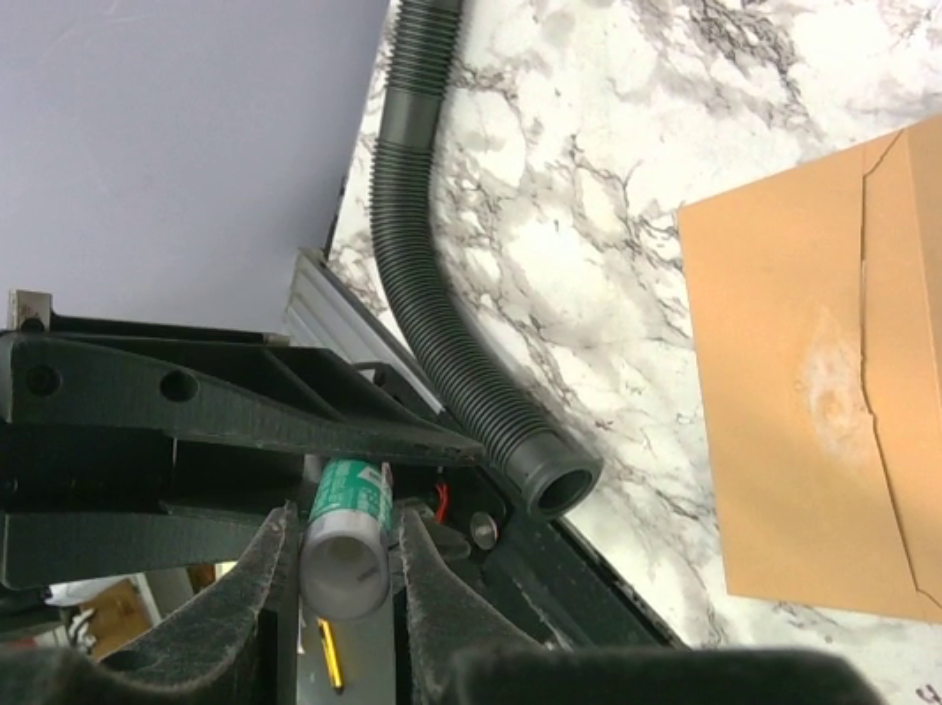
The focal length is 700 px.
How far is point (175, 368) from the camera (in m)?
0.177
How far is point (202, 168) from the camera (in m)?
0.644
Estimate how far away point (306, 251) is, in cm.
75.3
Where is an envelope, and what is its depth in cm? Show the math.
Position in the image: (812, 264)
Edge pixels: (811, 163), (811, 603)
Apparent size = 603 − 163 = 440 px
True size ≈ 22.0 cm
Depth = focal length × true size ÷ apparent size = 700 × 22.0 ÷ 440 = 35.0 cm
